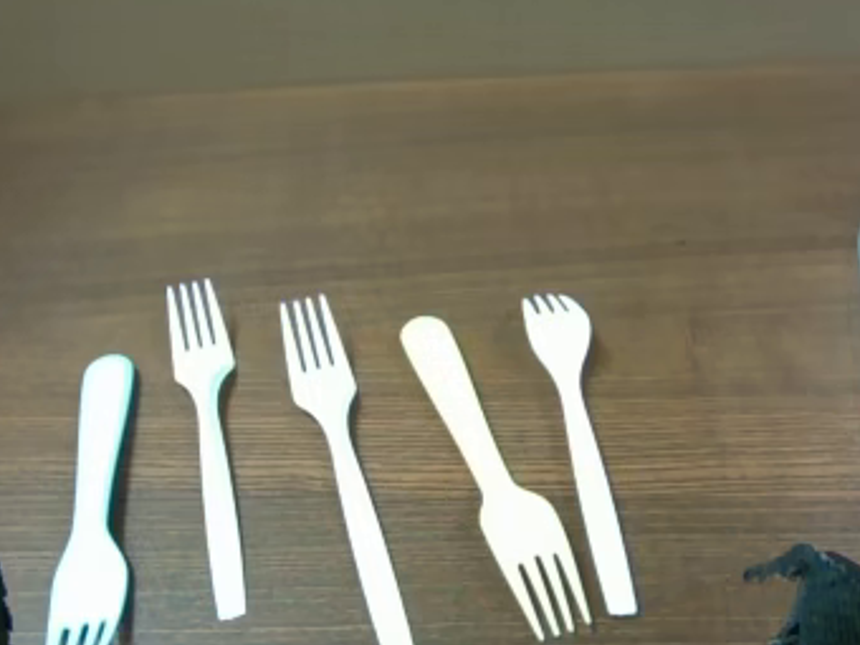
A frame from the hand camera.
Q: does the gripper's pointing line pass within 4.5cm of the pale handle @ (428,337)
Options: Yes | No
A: No
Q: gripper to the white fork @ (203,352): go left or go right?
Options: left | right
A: left
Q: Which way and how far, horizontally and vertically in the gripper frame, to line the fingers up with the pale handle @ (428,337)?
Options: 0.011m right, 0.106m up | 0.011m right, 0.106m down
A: 0.011m right, 0.106m down
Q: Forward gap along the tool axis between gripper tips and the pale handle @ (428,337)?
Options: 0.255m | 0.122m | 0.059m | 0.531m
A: 0.255m
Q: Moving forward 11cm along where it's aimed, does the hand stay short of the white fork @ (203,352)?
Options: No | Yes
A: Yes
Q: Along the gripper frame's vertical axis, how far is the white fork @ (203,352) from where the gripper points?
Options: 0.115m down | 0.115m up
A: 0.115m down
